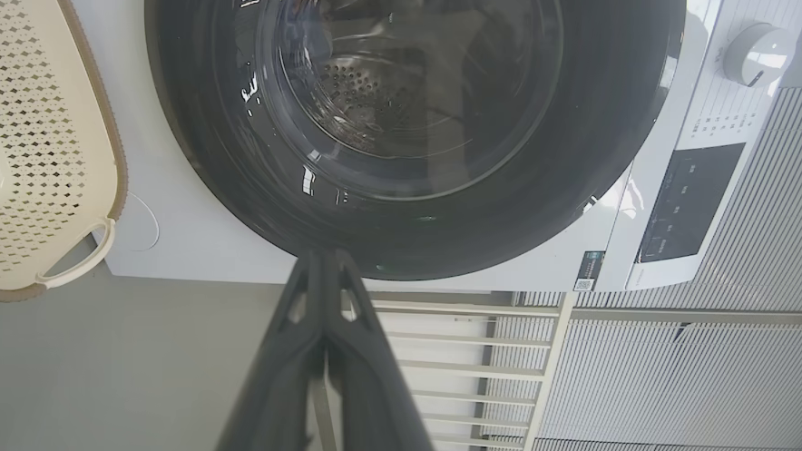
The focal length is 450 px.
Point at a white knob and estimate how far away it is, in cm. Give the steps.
Position in the image: (761, 49)
Edge pixels: (746, 86), (772, 26)
Size in pixels = √((772 - 746)² + (86 - 26)²) = 65 px
Real size ≈ 4.9 cm
Depth = focal length × real size / size in pixels = 450 × 4.9 / 65 = 33.9 cm
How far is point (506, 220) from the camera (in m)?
0.450
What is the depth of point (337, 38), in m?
0.450
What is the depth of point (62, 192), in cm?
48.8
